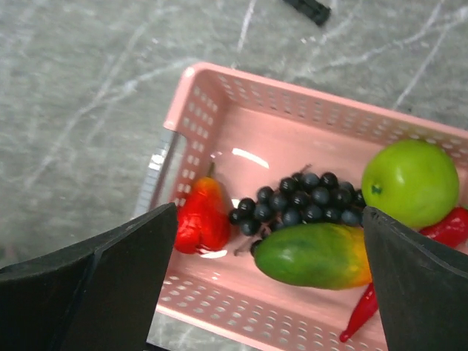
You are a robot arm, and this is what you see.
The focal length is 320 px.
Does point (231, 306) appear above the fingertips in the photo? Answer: No.
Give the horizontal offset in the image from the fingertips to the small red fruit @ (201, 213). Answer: Best guess: 2.6 in left.
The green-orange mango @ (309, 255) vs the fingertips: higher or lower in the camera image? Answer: In the camera image, the green-orange mango @ (309, 255) appears lower than the fingertips.
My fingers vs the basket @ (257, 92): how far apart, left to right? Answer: Should be 0.6 in left.
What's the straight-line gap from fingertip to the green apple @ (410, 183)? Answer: Close to 6.0 in.
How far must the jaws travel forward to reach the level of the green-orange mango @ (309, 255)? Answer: Close to 1.3 in.
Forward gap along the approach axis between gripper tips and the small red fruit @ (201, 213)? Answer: Close to 3.0 in.
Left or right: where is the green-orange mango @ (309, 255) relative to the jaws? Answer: Should be right.
